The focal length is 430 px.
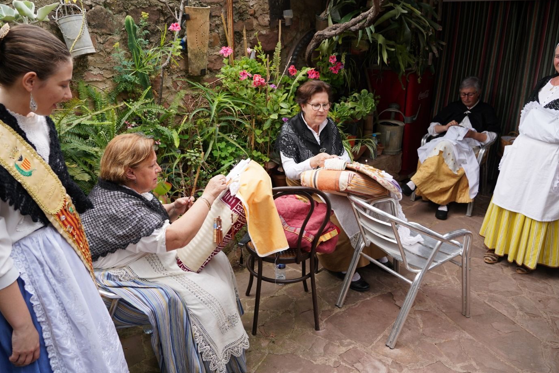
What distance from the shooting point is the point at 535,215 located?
335 centimetres

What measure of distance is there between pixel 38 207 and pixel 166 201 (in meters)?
1.68

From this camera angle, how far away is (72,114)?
10.4 ft

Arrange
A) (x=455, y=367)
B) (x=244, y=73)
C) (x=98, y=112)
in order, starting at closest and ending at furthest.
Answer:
1. (x=455, y=367)
2. (x=98, y=112)
3. (x=244, y=73)

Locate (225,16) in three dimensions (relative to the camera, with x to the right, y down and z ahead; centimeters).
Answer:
(-51, -162, 406)

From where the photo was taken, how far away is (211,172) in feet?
11.5

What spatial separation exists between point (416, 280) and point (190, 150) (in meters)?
1.90

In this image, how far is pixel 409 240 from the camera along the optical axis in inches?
115

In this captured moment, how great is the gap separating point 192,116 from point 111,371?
2.43 m

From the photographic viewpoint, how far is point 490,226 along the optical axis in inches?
146

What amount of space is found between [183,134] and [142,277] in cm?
184

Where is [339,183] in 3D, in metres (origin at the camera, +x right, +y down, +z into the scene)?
(0.37, -0.02, 2.71)

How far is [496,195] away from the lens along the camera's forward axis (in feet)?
11.9

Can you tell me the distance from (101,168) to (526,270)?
3.28 m

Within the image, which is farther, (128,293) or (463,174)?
(463,174)

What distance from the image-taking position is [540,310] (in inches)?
120

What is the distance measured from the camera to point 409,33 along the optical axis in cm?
425

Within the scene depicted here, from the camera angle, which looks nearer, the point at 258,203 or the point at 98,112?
the point at 258,203

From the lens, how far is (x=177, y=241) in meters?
1.87

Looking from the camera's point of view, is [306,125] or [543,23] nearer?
[306,125]

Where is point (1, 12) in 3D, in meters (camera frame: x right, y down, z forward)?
(-1.81, -1.13, 2.76)

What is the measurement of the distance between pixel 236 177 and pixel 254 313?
0.99m

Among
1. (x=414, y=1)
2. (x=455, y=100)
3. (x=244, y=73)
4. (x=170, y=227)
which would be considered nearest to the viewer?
(x=170, y=227)
